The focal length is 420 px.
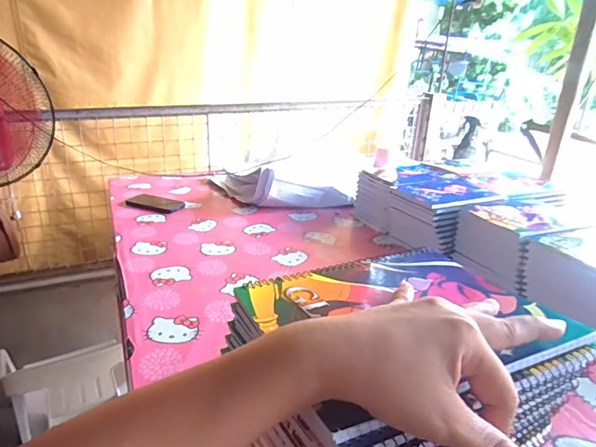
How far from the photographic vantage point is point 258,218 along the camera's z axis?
113.6 centimetres

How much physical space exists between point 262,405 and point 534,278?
708 millimetres

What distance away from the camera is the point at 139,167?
1.531 metres

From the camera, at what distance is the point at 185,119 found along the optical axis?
1545 mm

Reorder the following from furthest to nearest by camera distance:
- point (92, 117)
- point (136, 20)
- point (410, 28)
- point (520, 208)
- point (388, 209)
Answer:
point (410, 28) > point (136, 20) > point (92, 117) > point (388, 209) > point (520, 208)

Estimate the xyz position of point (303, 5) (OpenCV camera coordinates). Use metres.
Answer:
(0.023, -0.985, 1.911)

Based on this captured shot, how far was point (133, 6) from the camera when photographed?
5.023 ft

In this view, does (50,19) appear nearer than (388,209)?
No

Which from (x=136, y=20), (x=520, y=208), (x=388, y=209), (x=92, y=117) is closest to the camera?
(x=520, y=208)

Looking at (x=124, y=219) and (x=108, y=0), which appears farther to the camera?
(x=108, y=0)

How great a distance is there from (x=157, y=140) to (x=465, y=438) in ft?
4.946

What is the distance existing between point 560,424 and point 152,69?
1667 millimetres

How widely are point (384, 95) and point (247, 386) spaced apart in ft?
7.343

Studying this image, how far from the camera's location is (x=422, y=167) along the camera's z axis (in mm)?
1210

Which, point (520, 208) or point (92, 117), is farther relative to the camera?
point (92, 117)

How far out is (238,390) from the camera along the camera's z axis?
0.663ft

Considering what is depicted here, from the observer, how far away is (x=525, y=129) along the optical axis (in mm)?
2086

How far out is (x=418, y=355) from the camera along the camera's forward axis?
0.688 feet

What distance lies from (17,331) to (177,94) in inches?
43.98

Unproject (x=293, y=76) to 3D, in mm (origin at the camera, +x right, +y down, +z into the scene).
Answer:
(-27, -690, 1983)

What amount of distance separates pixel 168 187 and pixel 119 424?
123.9 centimetres

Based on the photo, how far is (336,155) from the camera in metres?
1.555

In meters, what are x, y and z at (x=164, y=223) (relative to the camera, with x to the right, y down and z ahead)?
(-0.350, -0.001, 1.073)
